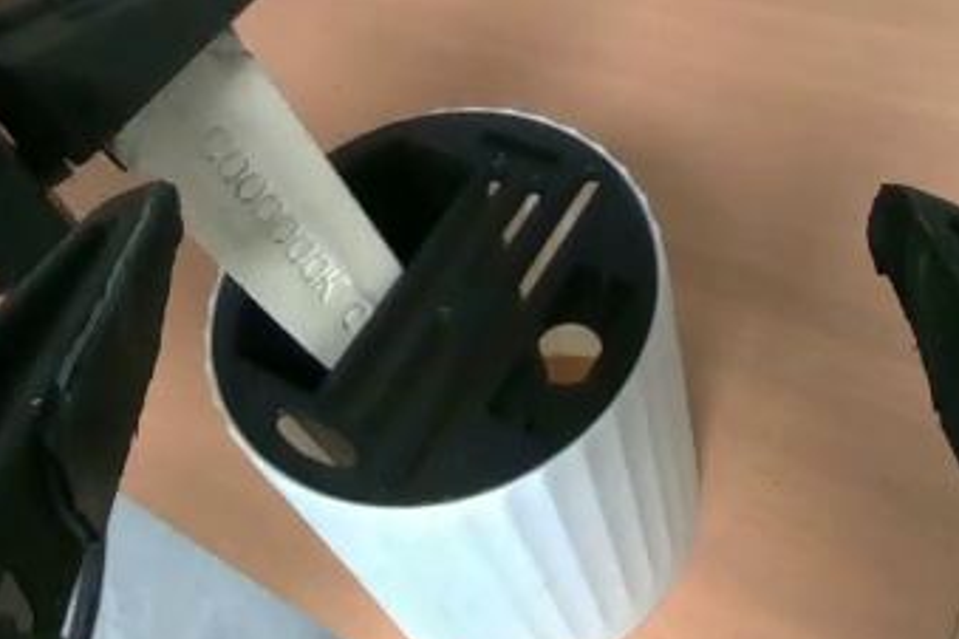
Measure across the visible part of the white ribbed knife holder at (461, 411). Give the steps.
Actual size ≈ 14.2 cm
Endpoints: (322, 536), (660, 235)
Size in pixels = √((660 − 322)² + (536 − 235)²) = 453 px
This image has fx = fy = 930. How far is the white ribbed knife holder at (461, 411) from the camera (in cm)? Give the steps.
Depth = focal length × actual size / size in pixels = 930 × 14.2 / 453 = 29.2 cm
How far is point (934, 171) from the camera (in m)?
0.52
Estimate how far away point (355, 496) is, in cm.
26.9
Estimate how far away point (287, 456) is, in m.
0.28
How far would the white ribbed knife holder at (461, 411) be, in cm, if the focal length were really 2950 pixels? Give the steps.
Depth = focal length × actual size / size in pixels = 2950 × 14.2 / 453 = 92.5 cm
